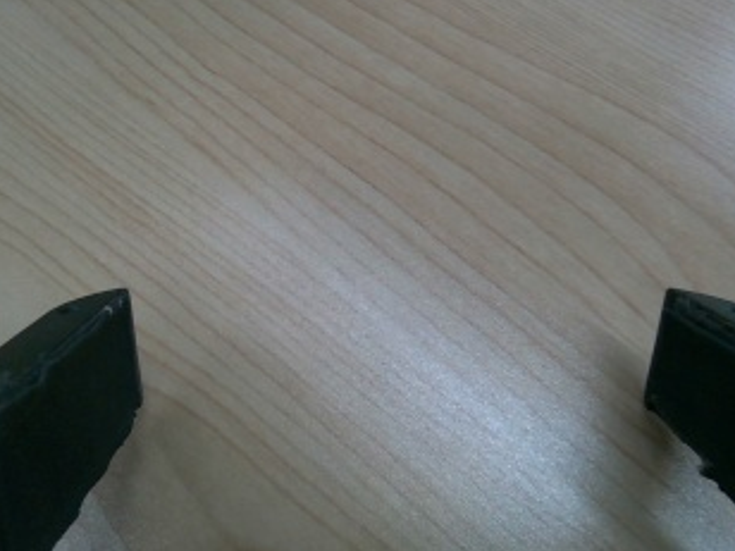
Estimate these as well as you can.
Query: What distance is there between the spot at pixel (x=538, y=165) and the spot at pixel (x=280, y=79) in mm?
Result: About 71 mm.
Query: Depth estimate for the spot at pixel (x=280, y=79), please. Measure in mm.
Result: About 139 mm.
Query: What's the camera depth reading for the spot at pixel (x=564, y=70) in mm?
Result: About 139 mm.
Query: I'm wondering how far the spot at pixel (x=230, y=77) is from the spot at pixel (x=638, y=292). Measure in mm.
Result: About 114 mm.
